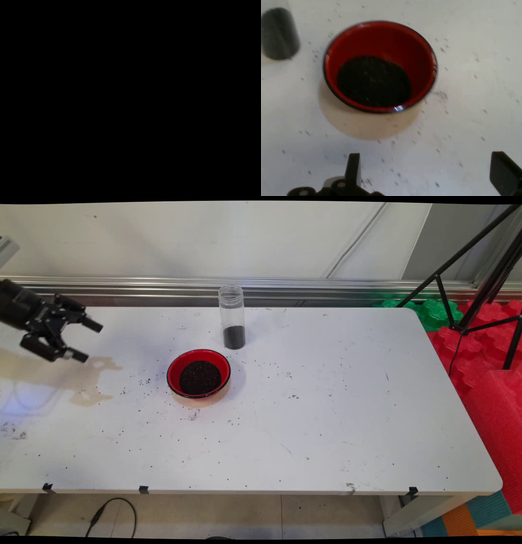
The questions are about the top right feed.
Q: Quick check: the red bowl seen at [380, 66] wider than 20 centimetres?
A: No
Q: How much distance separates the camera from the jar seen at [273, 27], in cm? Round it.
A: Around 42 centimetres
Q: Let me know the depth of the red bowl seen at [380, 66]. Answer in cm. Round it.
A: Around 44 centimetres
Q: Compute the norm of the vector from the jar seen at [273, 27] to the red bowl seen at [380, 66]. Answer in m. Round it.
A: Around 0.16 metres
